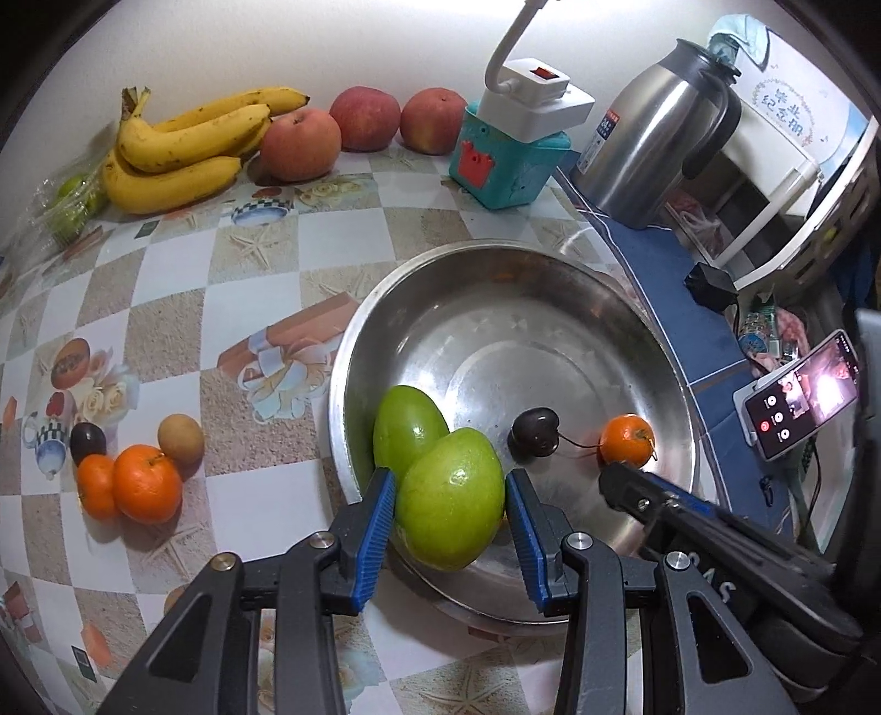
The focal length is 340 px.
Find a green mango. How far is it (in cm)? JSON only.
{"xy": [408, 429], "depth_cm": 14.6}
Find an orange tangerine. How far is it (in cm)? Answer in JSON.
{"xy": [626, 440], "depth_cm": 17.9}
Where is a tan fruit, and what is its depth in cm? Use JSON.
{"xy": [180, 438], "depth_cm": 12.4}
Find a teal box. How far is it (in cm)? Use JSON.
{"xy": [507, 160], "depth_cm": 22.3}
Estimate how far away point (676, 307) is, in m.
0.30
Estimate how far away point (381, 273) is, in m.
0.21
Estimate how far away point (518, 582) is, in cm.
15.4
